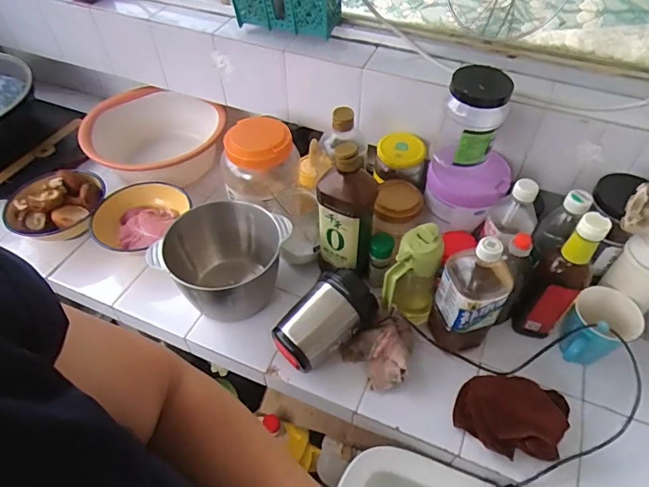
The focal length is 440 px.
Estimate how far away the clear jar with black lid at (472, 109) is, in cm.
67.4
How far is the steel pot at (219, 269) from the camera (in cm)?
74.8
